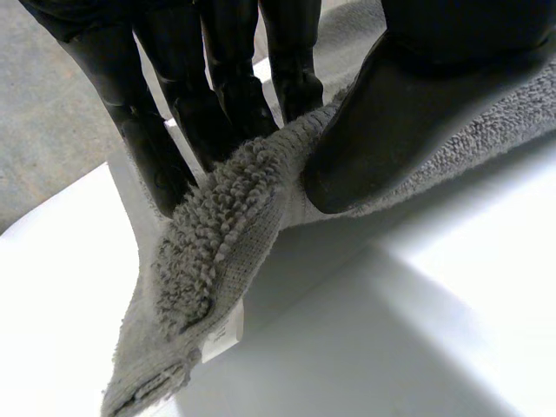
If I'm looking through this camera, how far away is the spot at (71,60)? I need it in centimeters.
I'd estimate 52.2 cm.

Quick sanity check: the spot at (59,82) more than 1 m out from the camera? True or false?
False.

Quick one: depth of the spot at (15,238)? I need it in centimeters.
Roughly 48.3 cm.

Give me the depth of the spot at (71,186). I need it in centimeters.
It's 56.7 cm away.

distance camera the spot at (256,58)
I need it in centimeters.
The spot at (256,58) sits about 63.0 cm away.

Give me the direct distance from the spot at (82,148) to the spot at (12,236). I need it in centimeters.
My estimate is 17.3 cm.

